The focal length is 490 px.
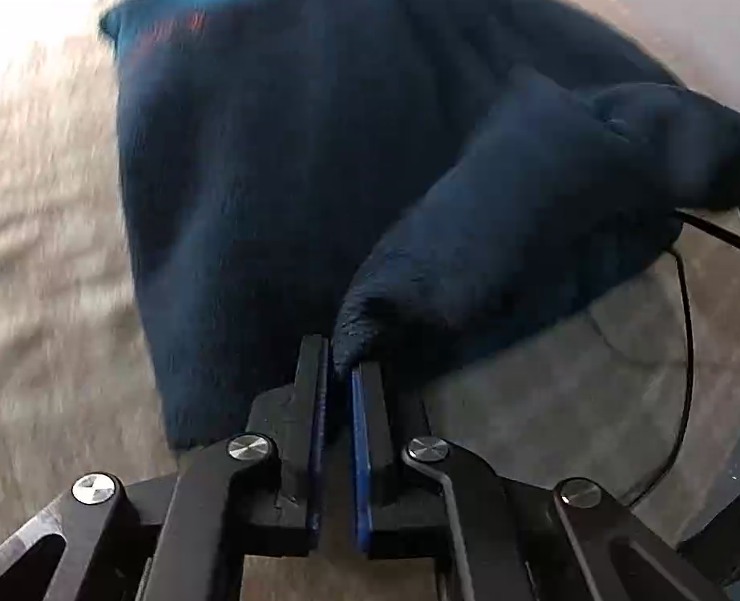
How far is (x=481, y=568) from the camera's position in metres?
0.056

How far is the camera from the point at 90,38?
25.3 centimetres

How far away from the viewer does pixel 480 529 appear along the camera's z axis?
6.4cm

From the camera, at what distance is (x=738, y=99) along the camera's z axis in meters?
0.886

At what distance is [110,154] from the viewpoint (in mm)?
213

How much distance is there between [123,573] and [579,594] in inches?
2.52

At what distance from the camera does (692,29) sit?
0.923m

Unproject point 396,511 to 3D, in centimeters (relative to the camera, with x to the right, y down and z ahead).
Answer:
(0.5, 3.4, 7.4)

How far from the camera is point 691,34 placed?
93.2 centimetres

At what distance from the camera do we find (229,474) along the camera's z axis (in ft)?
0.234

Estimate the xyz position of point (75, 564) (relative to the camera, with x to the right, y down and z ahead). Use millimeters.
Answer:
(-38, 38, 50)

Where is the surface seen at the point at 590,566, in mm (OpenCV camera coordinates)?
(30, 37, 55)

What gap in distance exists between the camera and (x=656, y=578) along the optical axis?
5.2 cm

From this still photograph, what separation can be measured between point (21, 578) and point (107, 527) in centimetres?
1.7
